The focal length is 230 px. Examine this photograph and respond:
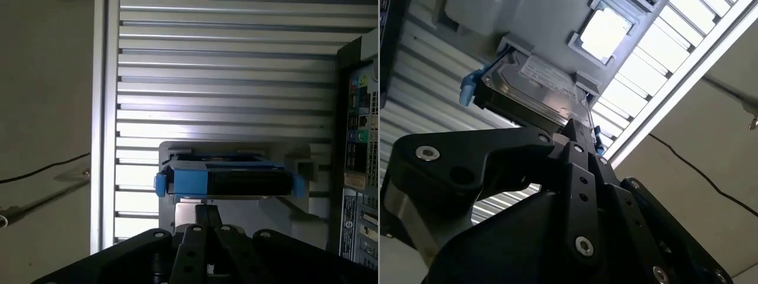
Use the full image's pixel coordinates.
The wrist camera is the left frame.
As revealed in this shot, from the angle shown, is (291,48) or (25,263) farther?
(25,263)

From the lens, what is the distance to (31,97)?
1.123m

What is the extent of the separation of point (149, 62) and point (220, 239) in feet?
0.937

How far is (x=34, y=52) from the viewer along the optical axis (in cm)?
111.8

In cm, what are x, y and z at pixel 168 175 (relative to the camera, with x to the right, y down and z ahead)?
(-1.6, 2.4, 18.4)

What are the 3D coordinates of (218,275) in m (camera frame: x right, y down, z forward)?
(0.011, 0.050, 0.088)

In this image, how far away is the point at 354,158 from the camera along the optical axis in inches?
11.82

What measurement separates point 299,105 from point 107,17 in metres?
0.303

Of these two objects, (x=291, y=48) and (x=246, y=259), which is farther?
(x=291, y=48)

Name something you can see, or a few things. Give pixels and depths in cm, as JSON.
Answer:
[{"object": "disk", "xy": [237, 180], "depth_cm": 18.4}]

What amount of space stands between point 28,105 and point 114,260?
130.3 centimetres

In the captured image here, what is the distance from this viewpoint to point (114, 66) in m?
0.334

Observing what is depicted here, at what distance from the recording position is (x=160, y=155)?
0.332 metres

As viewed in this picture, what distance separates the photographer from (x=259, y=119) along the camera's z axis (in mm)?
333

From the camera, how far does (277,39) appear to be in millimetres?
328

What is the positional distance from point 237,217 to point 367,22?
1.081 ft

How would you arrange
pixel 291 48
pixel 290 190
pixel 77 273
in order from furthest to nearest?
1. pixel 291 48
2. pixel 290 190
3. pixel 77 273

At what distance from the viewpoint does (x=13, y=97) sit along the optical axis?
112.7cm
